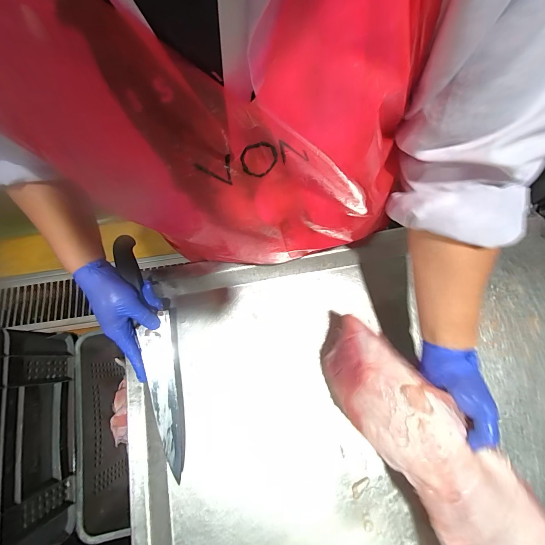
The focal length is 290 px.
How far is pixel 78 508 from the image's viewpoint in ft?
2.381

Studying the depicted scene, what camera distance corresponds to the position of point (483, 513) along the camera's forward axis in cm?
30.7

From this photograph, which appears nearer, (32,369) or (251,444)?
(251,444)

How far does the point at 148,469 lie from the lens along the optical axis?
43.1cm

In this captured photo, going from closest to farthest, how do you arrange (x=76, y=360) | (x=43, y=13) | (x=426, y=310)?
1. (x=43, y=13)
2. (x=426, y=310)
3. (x=76, y=360)

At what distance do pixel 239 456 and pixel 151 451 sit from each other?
133mm

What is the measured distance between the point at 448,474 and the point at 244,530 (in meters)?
0.304

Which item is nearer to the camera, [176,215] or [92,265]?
[176,215]

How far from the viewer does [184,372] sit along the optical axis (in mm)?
491

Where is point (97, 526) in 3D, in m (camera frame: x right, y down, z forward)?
(-0.446, 0.648, 0.743)

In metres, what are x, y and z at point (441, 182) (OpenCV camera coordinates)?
(0.176, -0.093, 0.303)

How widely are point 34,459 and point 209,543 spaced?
50.4 centimetres

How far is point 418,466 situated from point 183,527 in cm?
34.6

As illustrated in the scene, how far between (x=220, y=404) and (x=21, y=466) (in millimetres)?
501

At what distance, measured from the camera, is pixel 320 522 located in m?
0.434

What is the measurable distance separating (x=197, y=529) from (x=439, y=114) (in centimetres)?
59.1

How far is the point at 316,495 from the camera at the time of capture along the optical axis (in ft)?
1.455

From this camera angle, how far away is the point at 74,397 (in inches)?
31.40

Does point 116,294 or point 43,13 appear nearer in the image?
point 43,13

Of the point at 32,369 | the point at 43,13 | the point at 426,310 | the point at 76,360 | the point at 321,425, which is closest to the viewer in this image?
the point at 43,13

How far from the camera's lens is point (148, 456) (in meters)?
0.435

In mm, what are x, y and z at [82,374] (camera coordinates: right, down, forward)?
(-537, 288, 822)

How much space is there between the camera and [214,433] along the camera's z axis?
0.474 metres
